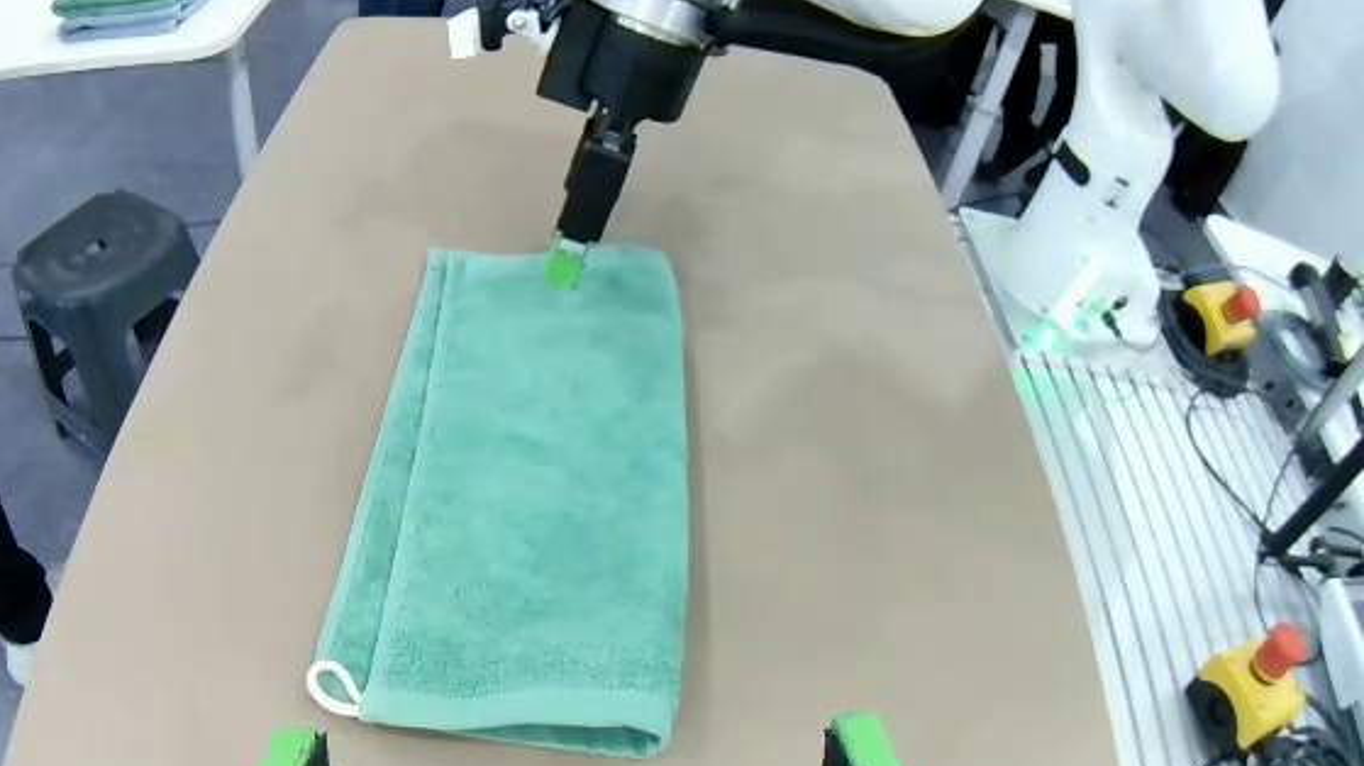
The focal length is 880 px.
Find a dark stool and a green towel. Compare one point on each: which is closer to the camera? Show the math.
Dark stool: pixel (98, 284), depth ≈ 123.0 cm
Green towel: pixel (511, 594), depth ≈ 45.0 cm
Comparison: 45.0 < 123.0
Answer: green towel
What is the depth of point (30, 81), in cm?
233.7
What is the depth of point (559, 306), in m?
0.58
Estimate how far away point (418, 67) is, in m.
0.78
